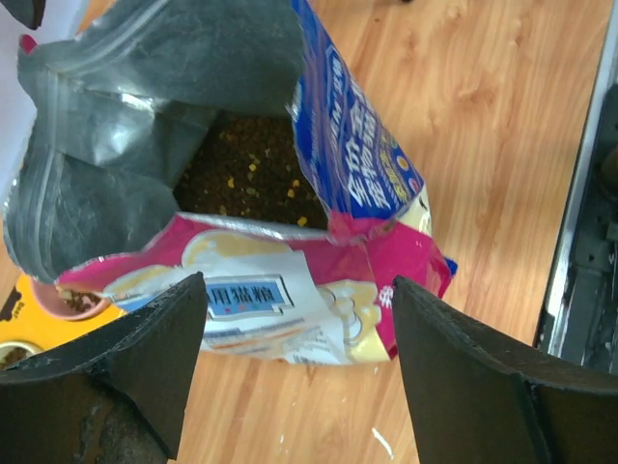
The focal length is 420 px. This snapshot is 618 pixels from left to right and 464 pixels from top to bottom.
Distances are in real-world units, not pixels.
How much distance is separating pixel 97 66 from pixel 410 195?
21.6 centimetres

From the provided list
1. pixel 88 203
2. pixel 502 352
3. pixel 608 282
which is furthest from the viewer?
pixel 608 282

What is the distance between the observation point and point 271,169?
1.348ft

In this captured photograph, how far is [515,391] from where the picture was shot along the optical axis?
66 millimetres

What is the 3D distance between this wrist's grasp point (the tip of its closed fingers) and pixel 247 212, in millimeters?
263

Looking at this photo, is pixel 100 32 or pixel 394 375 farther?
pixel 394 375

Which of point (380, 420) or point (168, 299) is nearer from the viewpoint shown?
point (168, 299)

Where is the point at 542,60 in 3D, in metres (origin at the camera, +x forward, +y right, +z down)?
(0.469, 0.261, -0.192)

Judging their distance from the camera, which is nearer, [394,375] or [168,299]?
[168,299]

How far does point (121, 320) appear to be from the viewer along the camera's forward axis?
9.8cm

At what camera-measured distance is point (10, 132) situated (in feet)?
1.988

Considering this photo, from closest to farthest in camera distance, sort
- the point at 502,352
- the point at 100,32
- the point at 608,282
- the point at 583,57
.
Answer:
the point at 502,352
the point at 100,32
the point at 608,282
the point at 583,57

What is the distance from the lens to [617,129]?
1.423 ft

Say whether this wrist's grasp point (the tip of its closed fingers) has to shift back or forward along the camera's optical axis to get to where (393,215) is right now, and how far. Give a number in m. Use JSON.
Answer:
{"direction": "forward", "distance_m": 0.128}

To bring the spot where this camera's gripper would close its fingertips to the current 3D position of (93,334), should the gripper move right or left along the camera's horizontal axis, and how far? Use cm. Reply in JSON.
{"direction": "left", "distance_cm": 4.4}

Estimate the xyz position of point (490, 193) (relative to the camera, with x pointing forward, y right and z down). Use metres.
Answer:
(0.451, 0.194, -0.041)

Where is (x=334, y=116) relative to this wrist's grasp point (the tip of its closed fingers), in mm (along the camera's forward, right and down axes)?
(59, 16, -76)

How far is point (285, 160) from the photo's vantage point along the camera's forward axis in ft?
1.353

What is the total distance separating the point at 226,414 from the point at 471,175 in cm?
37.9

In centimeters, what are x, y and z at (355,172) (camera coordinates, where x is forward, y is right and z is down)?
(24.1, 2.7, -3.4)

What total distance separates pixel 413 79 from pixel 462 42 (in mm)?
71

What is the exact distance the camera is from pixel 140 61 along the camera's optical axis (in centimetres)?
23.1

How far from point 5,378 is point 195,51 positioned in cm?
22.0

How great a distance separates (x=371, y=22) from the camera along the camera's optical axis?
52.6 cm

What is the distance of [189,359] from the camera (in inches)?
4.98

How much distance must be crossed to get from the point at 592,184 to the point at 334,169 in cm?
35.7

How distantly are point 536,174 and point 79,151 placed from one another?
42.7 cm
